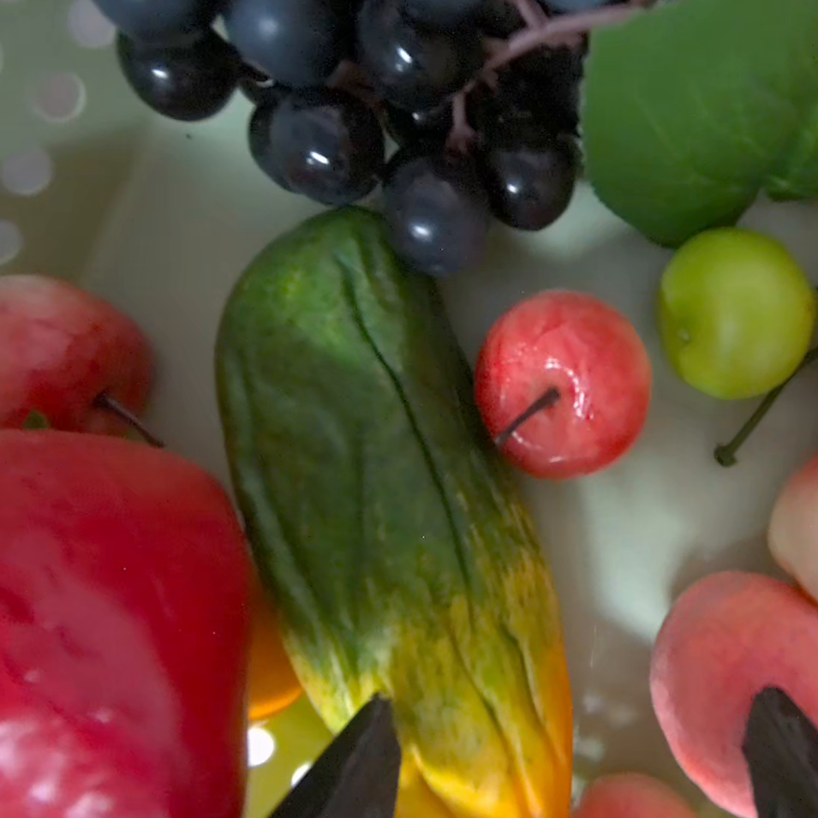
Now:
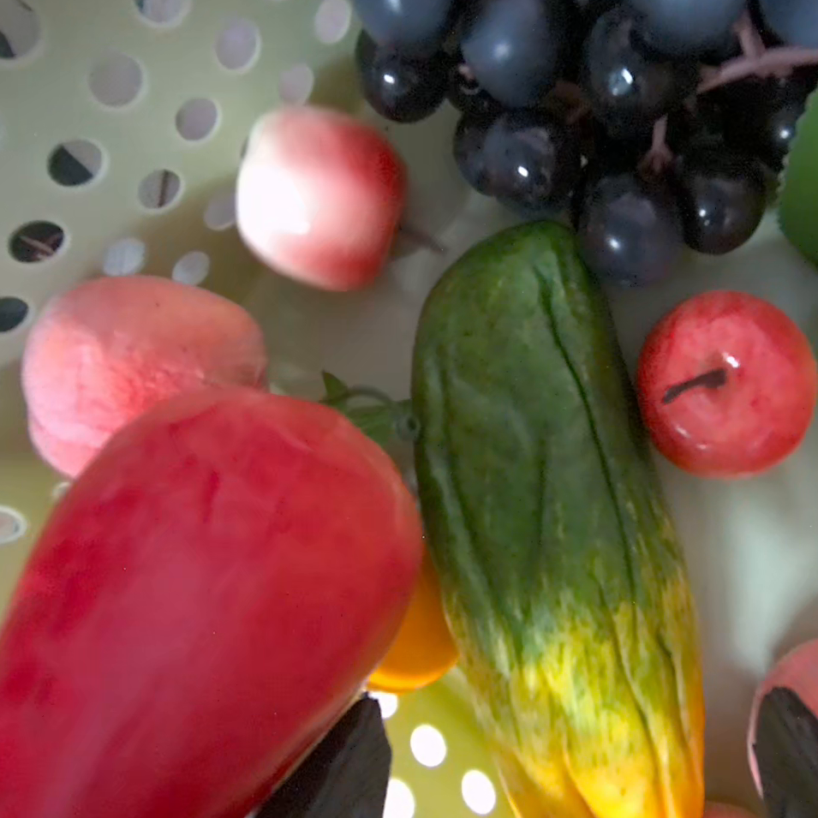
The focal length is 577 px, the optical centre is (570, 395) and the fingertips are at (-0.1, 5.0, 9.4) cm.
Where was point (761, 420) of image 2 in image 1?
[598, 432]
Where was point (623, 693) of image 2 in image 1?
[464, 688]
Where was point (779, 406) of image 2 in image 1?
[612, 416]
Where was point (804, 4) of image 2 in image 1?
out of view
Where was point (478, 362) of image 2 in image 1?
[281, 363]
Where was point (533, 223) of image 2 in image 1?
[334, 210]
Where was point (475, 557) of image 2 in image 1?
[298, 569]
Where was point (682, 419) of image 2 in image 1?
[529, 438]
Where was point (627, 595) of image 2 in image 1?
[461, 588]
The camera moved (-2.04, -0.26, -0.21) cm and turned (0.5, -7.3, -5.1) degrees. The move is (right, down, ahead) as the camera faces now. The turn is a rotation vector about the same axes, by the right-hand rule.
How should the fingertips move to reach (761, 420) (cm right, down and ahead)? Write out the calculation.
Same point in image 1: (598, 432)
Lens distortion: small
Corrected for the turn = (598, 432) rotated by (-0.5, 7.3, 5.1) degrees = (669, 443)
Shift in x = 669 - 761 = -92 px
Pixels from centre = 669 - 570 = 99 px
Depth = (focal length * move right - pixels from centre * move ahead) / shift = (577 * (-2.04) - 99 * (-0.21)) / (-92) = (-1177.08 - (-20.79)) / (-92) = -1156.29 / (-92) = 12.6 cm
Right of the camera = (x - centre x) * depth / focal length = (761 - 570) * 12.6 / 577 = 4.2 cm
Down from the camera = (y - centre y) * depth / focal length = (420 - 395) * 12.6 / 577 = 0.5 cm
Offset = (right, down, depth) - fingertips = (4.2, 0.5, 12.6) - (-0.1, 5.0, 9.4) = (4.3, -4.5, 3.2) cm
Would closing now pinch that exact spot? no
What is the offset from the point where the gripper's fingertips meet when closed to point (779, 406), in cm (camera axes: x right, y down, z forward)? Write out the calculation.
Same point in image 1: (612, 416)
Lens distortion: small
Corrected for the turn = (612, 416) rotated by (-0.5, 7.3, 5.1) degrees = (685, 428)
Shift in x = 685 - 779 = -94 px
Pixels from centre = 685 - 570 = 115 px
Depth = (focal length * move right - pixels from centre * move ahead) / shift = (577 * (-2.04) - 115 * (-0.21)) / (-94) = (-1177.08 - (-24.15)) / (-94) = -1152.93 / (-94) = 12.3 cm
Right of the camera = (x - centre x) * depth / focal length = (779 - 570) * 12.3 / 577 = 4.5 cm
Down from the camera = (y - centre y) * depth / focal length = (406 - 395) * 12.3 / 577 = 0.2 cm
Offset = (right, down, depth) - fingertips = (4.5, 0.2, 12.3) - (-0.1, 5.0, 9.4) = (4.6, -4.8, 2.9) cm
Would closing now pinch that exact spot? no
